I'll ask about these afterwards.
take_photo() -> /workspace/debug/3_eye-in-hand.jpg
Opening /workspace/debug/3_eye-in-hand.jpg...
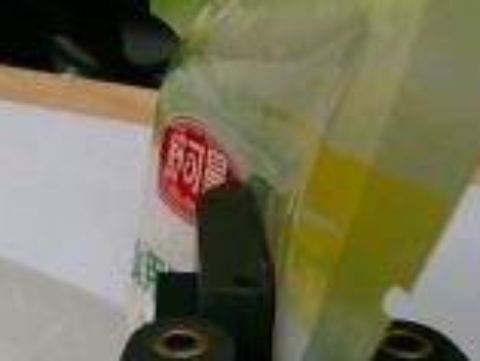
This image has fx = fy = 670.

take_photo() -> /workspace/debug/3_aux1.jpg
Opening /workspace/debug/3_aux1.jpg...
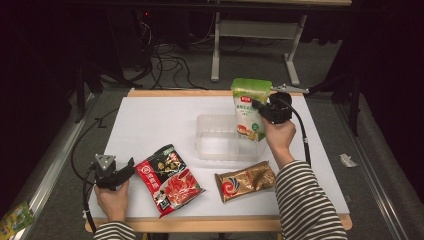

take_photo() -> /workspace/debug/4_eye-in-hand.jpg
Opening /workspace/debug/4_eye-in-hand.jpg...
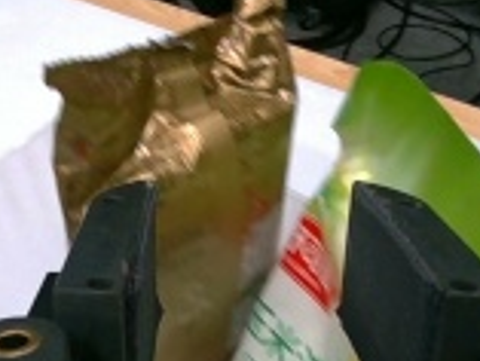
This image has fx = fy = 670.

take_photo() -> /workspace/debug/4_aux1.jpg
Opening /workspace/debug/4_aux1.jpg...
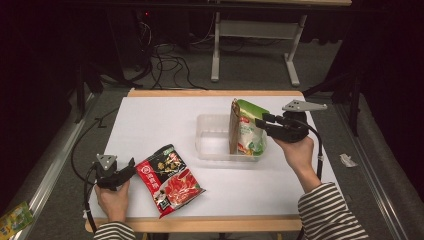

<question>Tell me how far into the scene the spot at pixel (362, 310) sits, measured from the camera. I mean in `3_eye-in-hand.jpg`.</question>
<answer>0.066 m</answer>
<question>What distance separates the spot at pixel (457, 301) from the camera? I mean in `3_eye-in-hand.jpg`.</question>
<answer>0.316 m</answer>
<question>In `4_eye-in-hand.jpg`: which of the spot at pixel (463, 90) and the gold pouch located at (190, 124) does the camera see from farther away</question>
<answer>The spot at pixel (463, 90)</answer>
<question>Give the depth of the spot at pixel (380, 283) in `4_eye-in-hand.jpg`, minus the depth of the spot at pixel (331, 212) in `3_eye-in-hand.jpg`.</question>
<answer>0.025 m</answer>
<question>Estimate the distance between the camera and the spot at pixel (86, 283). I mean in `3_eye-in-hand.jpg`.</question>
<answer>0.353 m</answer>
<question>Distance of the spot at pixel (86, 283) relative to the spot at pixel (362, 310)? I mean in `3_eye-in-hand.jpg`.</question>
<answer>0.305 m</answer>
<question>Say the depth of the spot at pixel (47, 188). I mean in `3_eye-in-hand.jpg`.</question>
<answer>0.415 m</answer>
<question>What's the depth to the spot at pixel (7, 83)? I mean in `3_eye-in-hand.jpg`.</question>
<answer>0.525 m</answer>
